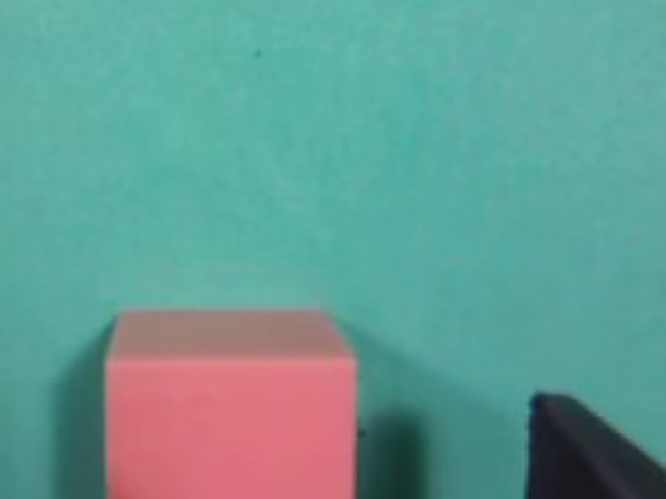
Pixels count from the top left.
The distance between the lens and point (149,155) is 17 centimeters.
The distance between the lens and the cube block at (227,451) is 14 centimeters.
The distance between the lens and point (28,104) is 16 centimeters.
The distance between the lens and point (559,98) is 18 centimeters.
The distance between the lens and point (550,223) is 18 centimeters.
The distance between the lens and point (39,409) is 17 centimeters.
